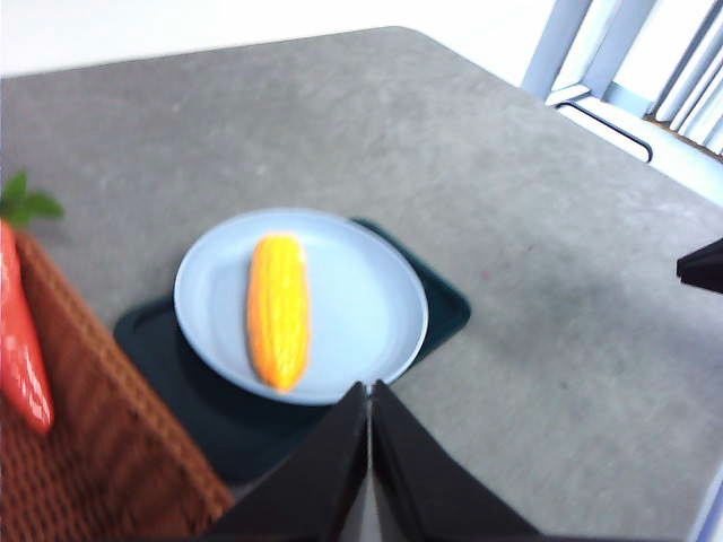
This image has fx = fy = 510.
[request] If the photo were rotated 180 degrees, would the orange-yellow corn near x=279, y=308 be to the left or right of the red-orange carrot near x=22, y=339?
[reply] left
[request] In the camera's image, would moving the red-orange carrot near x=22, y=339 straight to the left head it toward the orange-yellow corn near x=279, y=308?
[reply] no
